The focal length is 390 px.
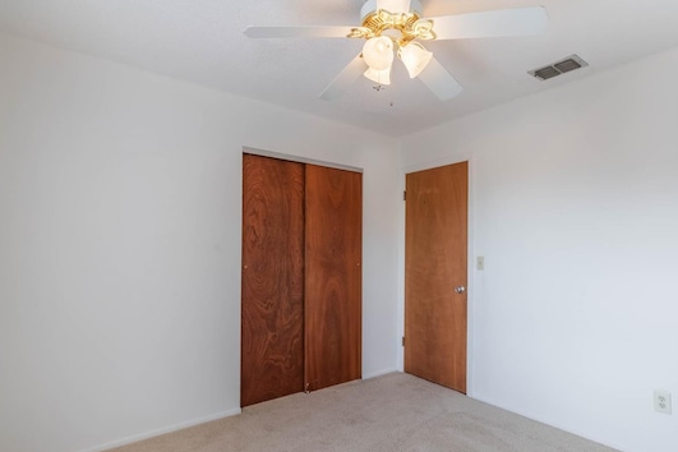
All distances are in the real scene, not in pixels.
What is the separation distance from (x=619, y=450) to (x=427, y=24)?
103 inches

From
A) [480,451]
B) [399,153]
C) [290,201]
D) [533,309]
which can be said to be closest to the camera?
[480,451]

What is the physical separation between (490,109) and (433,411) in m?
2.40

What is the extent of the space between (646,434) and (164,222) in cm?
324

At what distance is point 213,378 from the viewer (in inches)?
110

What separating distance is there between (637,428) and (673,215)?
1265 mm

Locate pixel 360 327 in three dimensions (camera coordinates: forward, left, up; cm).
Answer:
(361, -21, -97)

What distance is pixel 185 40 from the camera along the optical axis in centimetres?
221

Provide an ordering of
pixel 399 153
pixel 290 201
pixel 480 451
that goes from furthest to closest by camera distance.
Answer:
1. pixel 399 153
2. pixel 290 201
3. pixel 480 451

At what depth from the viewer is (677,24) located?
189 cm

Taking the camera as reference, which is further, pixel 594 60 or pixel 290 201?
pixel 290 201

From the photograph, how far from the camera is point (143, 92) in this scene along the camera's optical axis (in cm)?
261

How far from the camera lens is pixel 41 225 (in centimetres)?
228

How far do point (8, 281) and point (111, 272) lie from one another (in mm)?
470

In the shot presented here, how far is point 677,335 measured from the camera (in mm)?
2018

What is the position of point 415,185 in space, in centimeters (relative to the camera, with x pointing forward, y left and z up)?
(374, -76, 39)

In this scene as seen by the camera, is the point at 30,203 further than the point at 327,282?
No

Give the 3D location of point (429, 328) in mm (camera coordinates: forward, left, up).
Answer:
(3498, -848, -958)

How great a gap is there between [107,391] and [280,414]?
1.12 meters

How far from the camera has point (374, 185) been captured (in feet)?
12.4

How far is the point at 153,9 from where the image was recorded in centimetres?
194

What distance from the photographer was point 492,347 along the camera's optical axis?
2.96 meters

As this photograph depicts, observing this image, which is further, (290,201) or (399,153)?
(399,153)
